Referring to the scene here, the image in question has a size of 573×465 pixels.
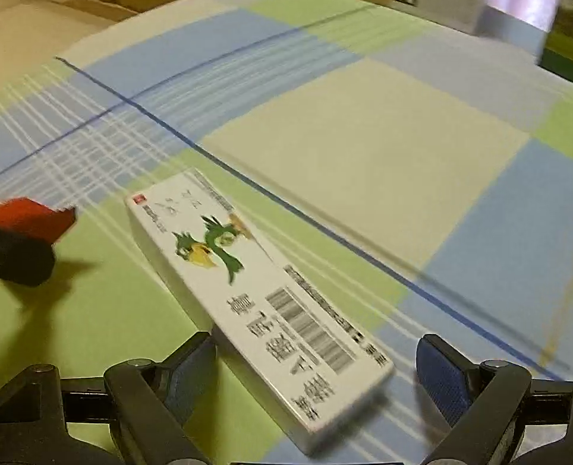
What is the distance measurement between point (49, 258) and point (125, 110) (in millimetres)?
137

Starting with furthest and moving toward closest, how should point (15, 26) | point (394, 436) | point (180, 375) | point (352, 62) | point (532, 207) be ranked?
point (15, 26) → point (352, 62) → point (532, 207) → point (394, 436) → point (180, 375)

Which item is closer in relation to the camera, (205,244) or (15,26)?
(205,244)

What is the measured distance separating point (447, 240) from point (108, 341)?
16.0 cm

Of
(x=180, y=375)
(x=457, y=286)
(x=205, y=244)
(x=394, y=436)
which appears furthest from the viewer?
(x=457, y=286)

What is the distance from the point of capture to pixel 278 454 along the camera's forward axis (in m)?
0.137

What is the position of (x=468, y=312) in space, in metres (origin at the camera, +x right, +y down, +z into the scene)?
(0.078, 0.035, 0.180)

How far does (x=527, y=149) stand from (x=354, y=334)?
0.204m

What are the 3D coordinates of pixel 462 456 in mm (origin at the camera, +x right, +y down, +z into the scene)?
(27, 35, 59)

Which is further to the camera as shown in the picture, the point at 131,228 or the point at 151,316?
the point at 131,228

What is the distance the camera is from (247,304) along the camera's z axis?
0.149 m

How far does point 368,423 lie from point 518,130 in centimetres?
23.5

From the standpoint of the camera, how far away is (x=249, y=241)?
168mm

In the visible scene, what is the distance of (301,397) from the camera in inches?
5.00

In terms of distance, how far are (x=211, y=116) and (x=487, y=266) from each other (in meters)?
0.180

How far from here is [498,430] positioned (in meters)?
0.065

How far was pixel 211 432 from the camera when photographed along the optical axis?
14.2 cm

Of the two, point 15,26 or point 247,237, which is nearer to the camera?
point 247,237

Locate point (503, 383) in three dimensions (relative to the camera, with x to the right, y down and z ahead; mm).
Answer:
(45, 32, 81)

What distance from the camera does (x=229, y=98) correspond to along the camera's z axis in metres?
0.280

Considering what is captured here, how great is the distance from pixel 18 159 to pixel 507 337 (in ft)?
0.918

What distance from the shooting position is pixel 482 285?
0.622ft

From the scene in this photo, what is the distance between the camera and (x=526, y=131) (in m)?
0.279
